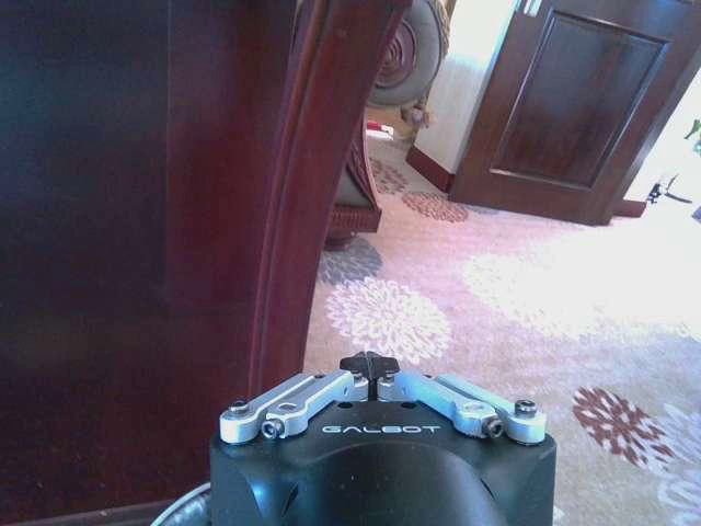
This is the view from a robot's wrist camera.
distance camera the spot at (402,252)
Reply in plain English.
From where the picture was taken, the spot at (402,252) is about 1420mm away.
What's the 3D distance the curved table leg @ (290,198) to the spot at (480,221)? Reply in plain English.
The distance separating the curved table leg @ (290,198) and the spot at (480,221) is roughly 1514mm.
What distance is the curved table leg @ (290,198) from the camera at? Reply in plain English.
Relative to the camera, the curved table leg @ (290,198) sits at a depth of 422mm.
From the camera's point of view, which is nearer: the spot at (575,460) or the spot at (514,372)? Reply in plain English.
Looking at the spot at (575,460) and the spot at (514,372), the camera sits closer to the spot at (575,460).
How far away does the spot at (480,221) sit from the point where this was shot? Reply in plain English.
The spot at (480,221) has a depth from the camera of 1799mm.
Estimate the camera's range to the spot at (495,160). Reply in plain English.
The camera sees the spot at (495,160) at a depth of 1864mm.
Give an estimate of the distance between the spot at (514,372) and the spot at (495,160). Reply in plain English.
Measured point to point, the spot at (514,372) and the spot at (495,160) are 1129mm apart.
